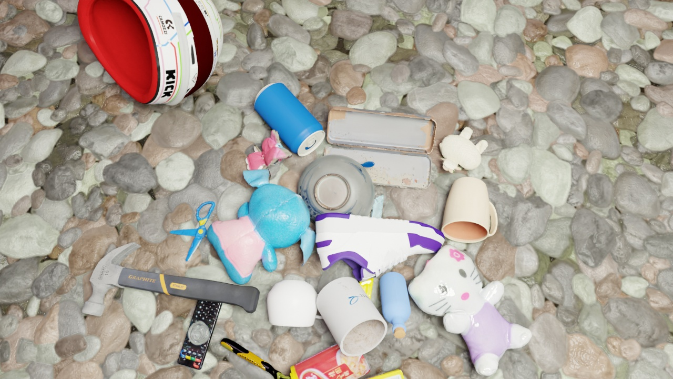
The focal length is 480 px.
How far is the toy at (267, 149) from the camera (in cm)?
95.9
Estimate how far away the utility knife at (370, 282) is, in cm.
90.2
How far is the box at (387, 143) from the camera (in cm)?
95.9
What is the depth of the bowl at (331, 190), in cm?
90.0
